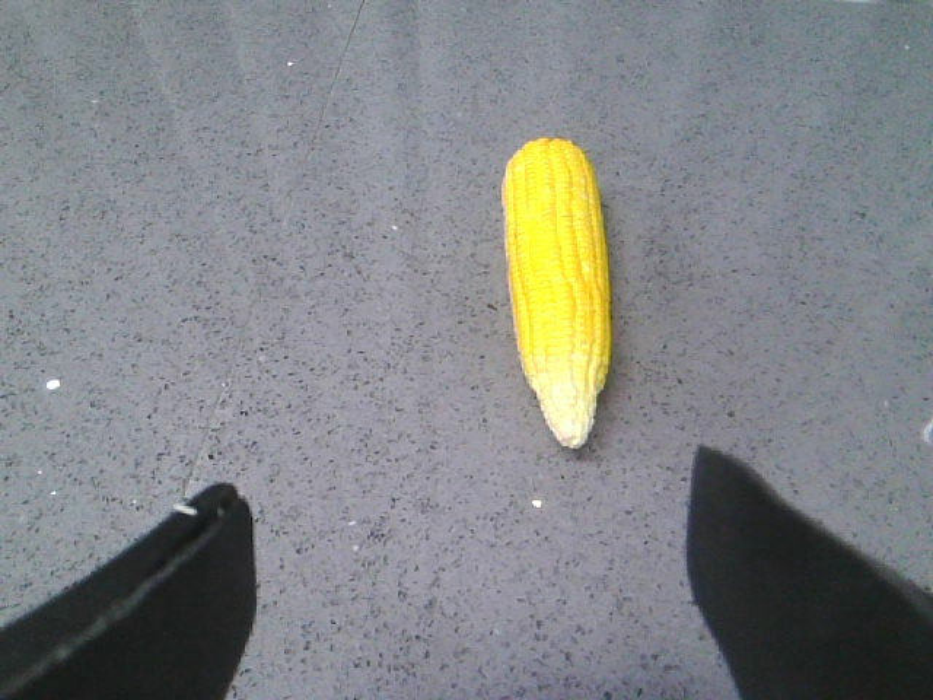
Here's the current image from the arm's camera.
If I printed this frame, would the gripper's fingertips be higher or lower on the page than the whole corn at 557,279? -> Lower.
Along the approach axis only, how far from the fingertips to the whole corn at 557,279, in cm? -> 21.7 centimeters.
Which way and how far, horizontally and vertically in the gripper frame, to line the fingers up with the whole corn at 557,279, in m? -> Right by 0.039 meters / down by 0.021 meters.
